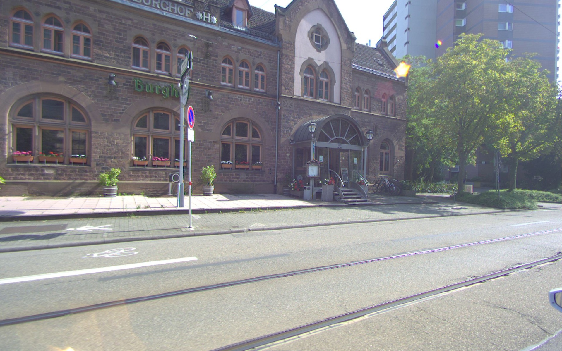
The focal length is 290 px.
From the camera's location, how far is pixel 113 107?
12.3 m

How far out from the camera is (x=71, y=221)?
310 inches

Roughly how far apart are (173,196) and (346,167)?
8933 mm

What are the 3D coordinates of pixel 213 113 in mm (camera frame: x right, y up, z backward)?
(-3497, 3108, -14396)

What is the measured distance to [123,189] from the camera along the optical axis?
12461 millimetres

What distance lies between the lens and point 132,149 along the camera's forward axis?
12.8 m

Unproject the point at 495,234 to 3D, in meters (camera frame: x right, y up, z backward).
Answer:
(5.92, -1.52, -8.02)

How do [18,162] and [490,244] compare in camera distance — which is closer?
[490,244]

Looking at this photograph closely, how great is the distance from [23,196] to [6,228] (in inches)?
177

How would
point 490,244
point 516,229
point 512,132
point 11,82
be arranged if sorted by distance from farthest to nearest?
1. point 512,132
2. point 11,82
3. point 516,229
4. point 490,244

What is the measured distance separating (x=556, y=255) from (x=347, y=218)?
18.6 feet

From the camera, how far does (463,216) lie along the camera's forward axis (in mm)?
12332

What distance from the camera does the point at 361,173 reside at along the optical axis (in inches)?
634

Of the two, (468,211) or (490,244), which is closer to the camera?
(490,244)

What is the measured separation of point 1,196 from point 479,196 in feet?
77.6

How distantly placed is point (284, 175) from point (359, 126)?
7.16 m

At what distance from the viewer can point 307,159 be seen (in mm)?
17158

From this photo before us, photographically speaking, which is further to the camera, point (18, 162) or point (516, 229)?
point (18, 162)

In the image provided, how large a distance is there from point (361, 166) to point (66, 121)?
14.0 metres

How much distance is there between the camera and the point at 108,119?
12188 millimetres

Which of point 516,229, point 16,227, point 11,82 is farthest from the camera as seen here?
point 11,82

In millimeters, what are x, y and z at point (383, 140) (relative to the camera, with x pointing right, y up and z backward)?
(7280, 2582, -20958)

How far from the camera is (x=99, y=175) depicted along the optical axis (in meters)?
11.8
